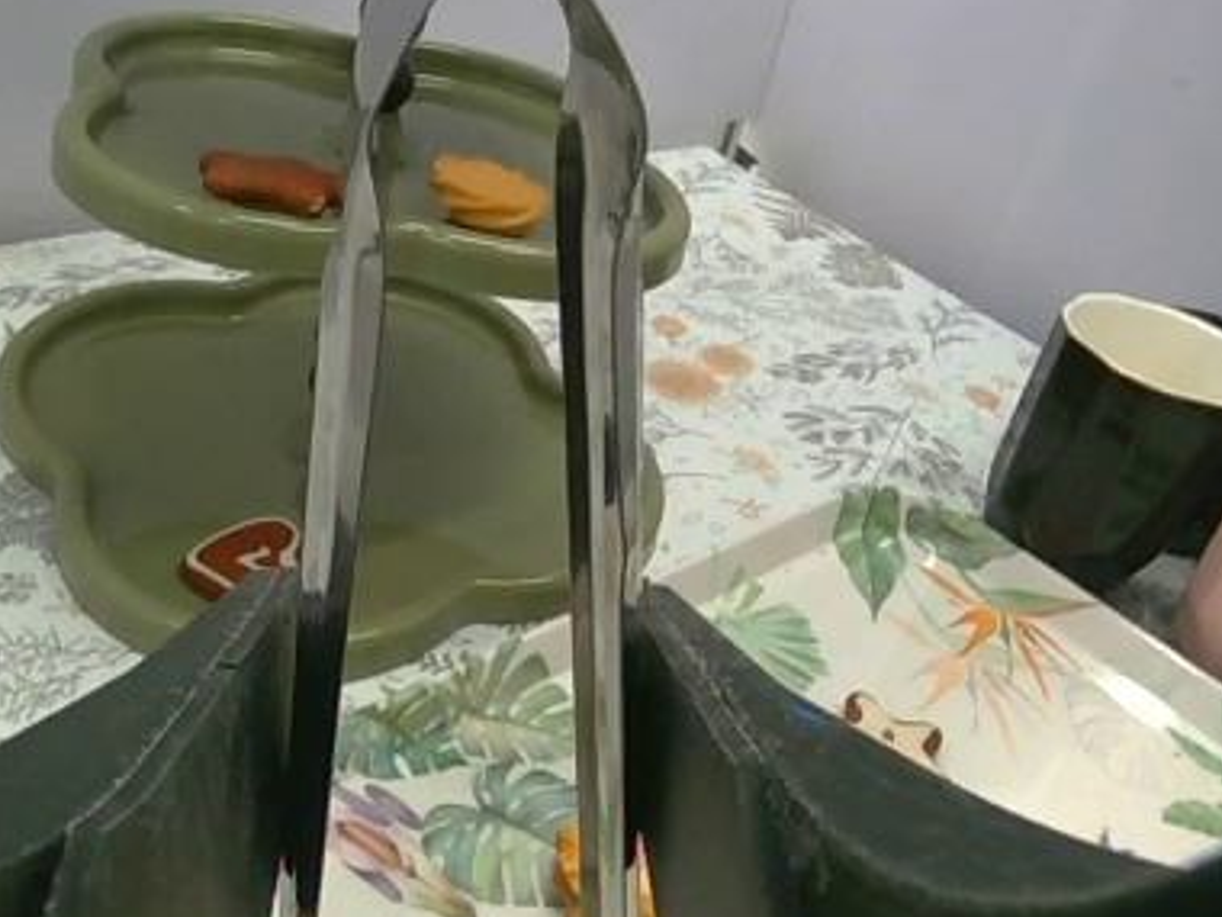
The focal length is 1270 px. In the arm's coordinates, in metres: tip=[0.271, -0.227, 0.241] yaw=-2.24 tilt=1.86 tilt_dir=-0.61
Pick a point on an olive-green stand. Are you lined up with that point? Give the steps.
Olive-green stand: at (149, 397)
Where the gripper would land, going straight down: below the picture
Error right in the picture ≈ -0.107 m
Error up in the picture ≈ 0.349 m
Picture right, in the arm's axes = (cos(yaw), sin(yaw)) = (cos(-2.24), sin(-2.24)) = (-0.620, -0.784)
Picture up, in the arm's axes = (-sin(yaw), cos(yaw)) = (0.784, -0.620)
Move = error right × picture right + error up × picture up = -0.107 × (-0.620, -0.784) + 0.349 × (0.784, -0.620) = (0.340, -0.132) m
New position = tip + move = (0.271, -0.227) + (0.340, -0.132) = (0.611, -0.359) m
Distance to move = √(0.340² + (-0.132)²) = 0.365 m
Lined up (within 0.02 m)? 0.365 ≥ 0.02, so no
